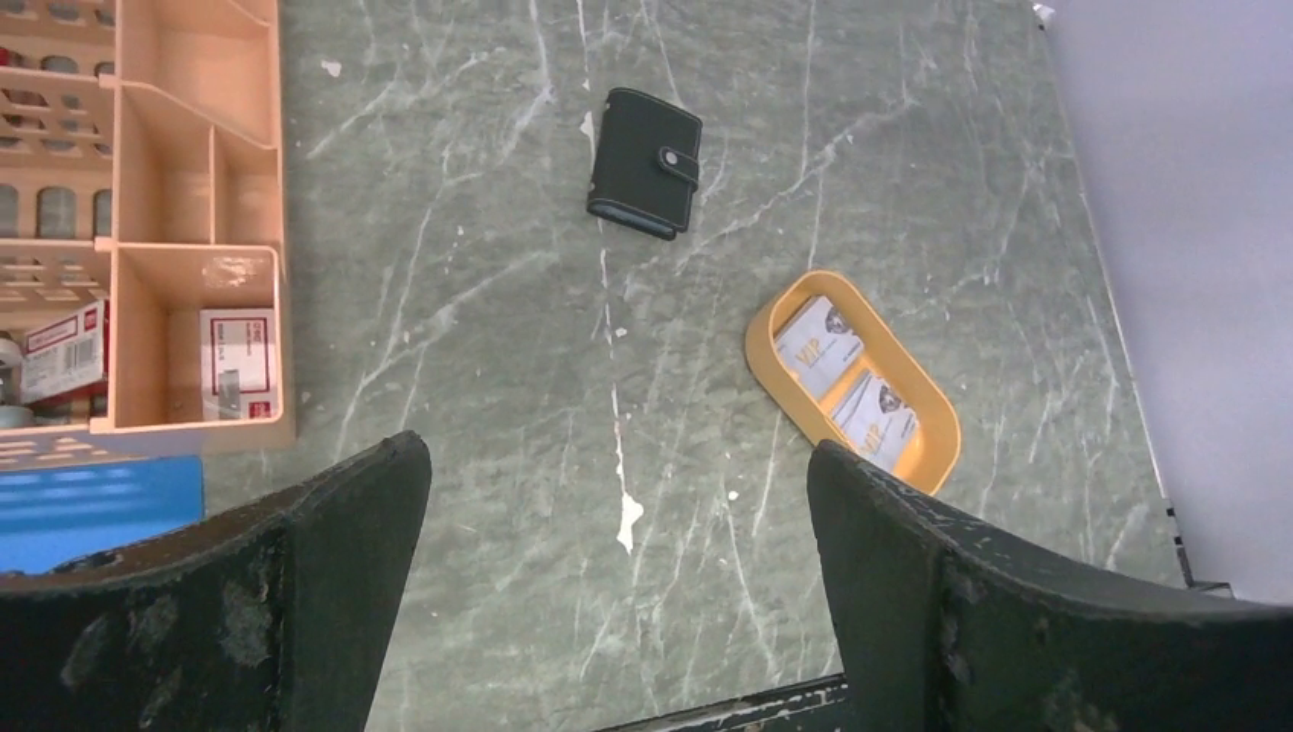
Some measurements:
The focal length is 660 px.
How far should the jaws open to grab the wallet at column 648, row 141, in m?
About 0.079 metres, judging by the image.
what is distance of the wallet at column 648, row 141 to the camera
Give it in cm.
Somewhere near 49.6 centimetres.
